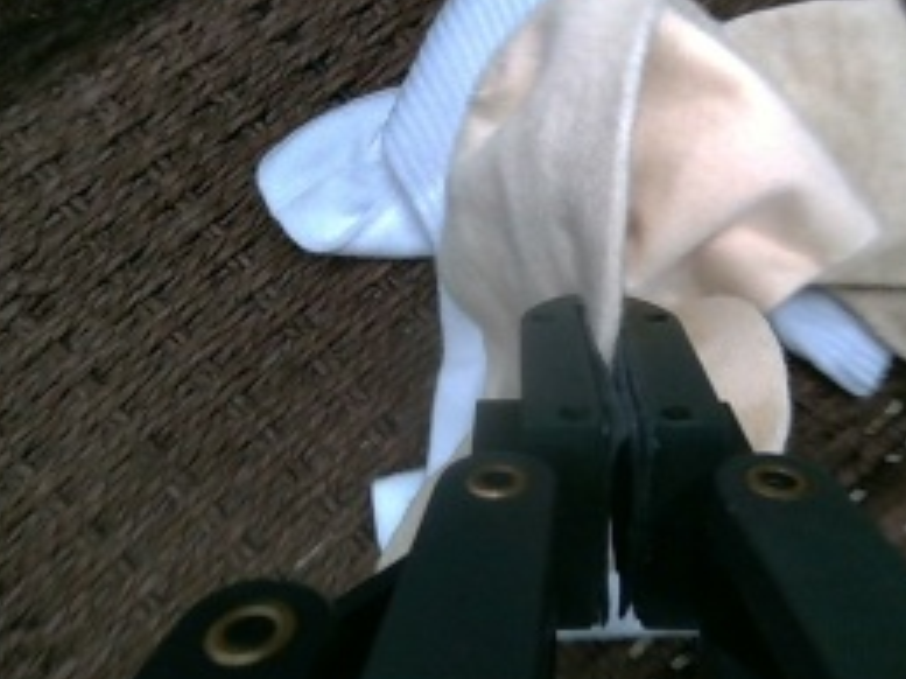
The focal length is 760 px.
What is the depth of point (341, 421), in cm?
20.7
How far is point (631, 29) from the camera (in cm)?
12.1
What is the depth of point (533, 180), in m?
0.13
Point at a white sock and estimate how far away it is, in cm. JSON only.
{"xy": [823, 334], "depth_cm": 22.2}
